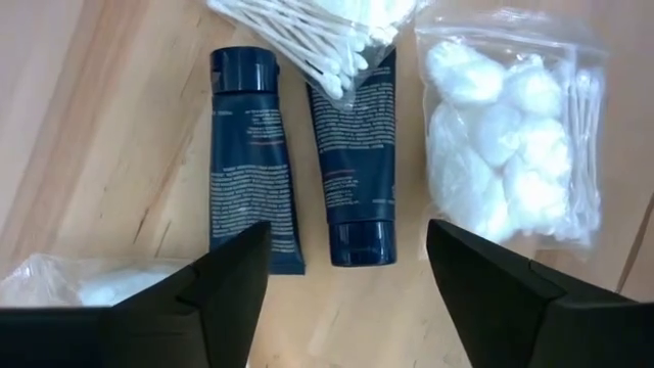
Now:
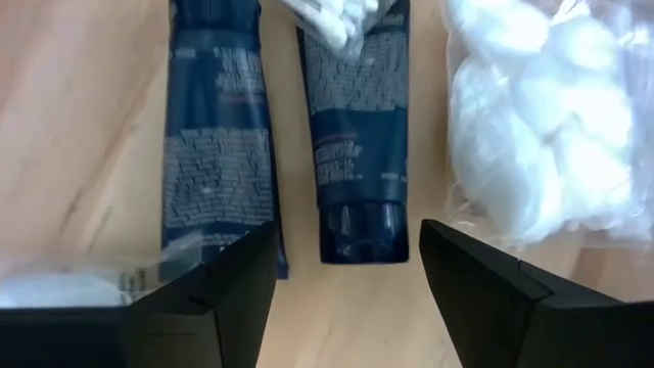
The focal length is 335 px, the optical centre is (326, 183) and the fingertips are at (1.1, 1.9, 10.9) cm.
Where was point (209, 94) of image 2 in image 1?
[242, 140]
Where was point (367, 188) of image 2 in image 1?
[363, 210]
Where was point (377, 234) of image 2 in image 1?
[371, 244]
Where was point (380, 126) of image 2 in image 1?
[373, 160]
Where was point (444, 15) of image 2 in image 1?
[421, 72]
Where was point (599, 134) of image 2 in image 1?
[536, 167]
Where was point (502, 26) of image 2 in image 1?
[466, 80]
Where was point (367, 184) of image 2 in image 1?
[363, 207]
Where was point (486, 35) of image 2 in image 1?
[454, 87]
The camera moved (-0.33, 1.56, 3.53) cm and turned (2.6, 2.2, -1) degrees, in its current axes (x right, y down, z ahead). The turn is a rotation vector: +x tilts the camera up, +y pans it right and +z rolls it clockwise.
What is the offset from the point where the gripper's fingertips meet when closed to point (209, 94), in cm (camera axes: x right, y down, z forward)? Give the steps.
In image 1: (242, 140)
Lens distortion: small
With the camera's turn undone = (242, 140) rotated by (-2.6, -2.2, 1) degrees = (229, 153)
Disparity in y = 153 - 94 = 59 px
Pixels from centre = 153 - 183 = -30 px
Depth = (focal length * move down - pixels from centre * move ahead) / disparity = (335 * 1.56 - (-30) * 3.53) / 59 = (522.6 - (-105.9)) / 59 = 628.5 / 59 = 10.7 cm
Right of the camera = (x - centre x) * depth / focal length = (209 - 326) * 10.7 / 335 = -3.7 cm
Down from the camera = (y - centre y) * depth / focal length = (94 - 183) * 10.7 / 335 = -2.8 cm
From the fingertips = (right, down, depth) - fingertips = (-3.7, -2.8, 10.7) - (1.1, 1.9, 10.9) = (-4.8, -4.7, -0.2) cm
Is that point where the fingertips would close? no
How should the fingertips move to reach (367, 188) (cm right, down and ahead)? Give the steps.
In image 1: (363, 210)
Lens distortion: small
With the camera's turn undone = (363, 210) rotated by (-2.6, -2.2, 1) degrees = (350, 226)
Disparity in y = 226 - 188 = 38 px
Pixels from centre = 226 - 183 = 43 px
Depth = (focal length * move down - pixels from centre * move ahead) / disparity = (335 * 1.56 - 43 * 3.53) / 38 = (522.6 - 151.79) / 38 = 370.81 / 38 = 9.8 cm
Right of the camera = (x - centre x) * depth / focal length = (367 - 326) * 9.8 / 335 = 1.2 cm
Down from the camera = (y - centre y) * depth / focal length = (188 - 183) * 9.8 / 335 = 0.1 cm
From the fingertips = (right, down, depth) - fingertips = (1.2, 0.1, 9.8) - (1.1, 1.9, 10.9) = (0.1, -1.8, -1.1) cm
Is that point where the fingertips would close? no
